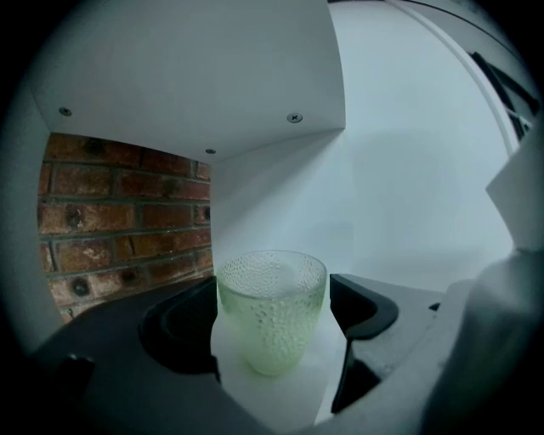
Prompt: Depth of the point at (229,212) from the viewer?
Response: 0.185 m.

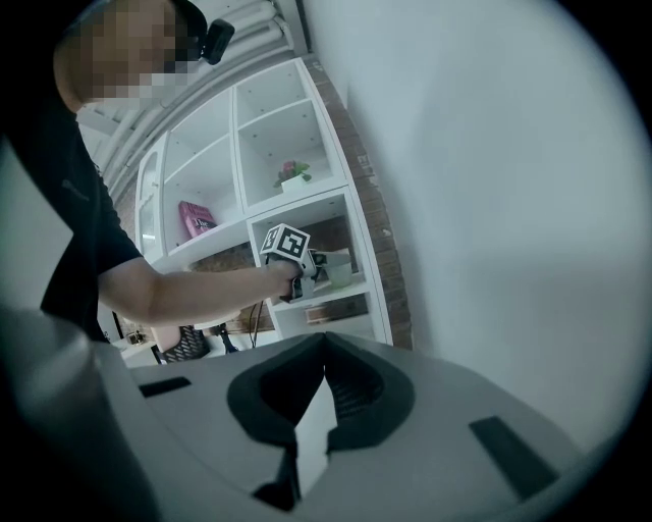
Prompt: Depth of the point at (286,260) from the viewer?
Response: 0.310 m.

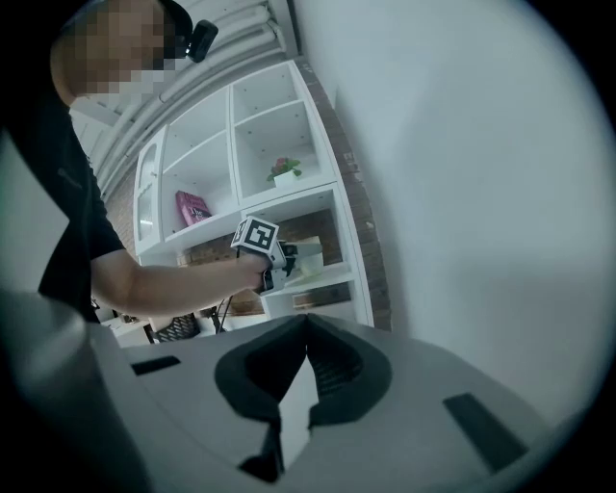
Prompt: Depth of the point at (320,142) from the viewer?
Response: 0.361 m.

